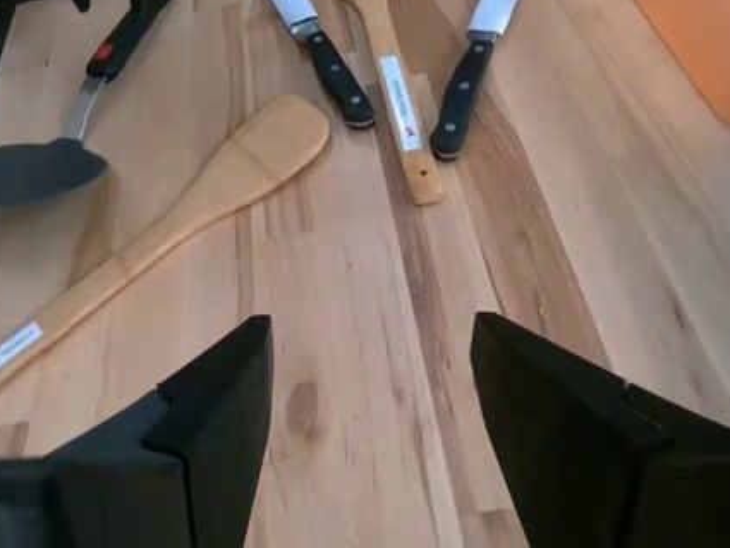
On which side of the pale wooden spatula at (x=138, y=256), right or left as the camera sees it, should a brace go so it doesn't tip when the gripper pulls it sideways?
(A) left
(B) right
(B) right
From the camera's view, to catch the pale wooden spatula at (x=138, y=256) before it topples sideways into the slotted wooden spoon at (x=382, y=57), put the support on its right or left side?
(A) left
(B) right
(B) right
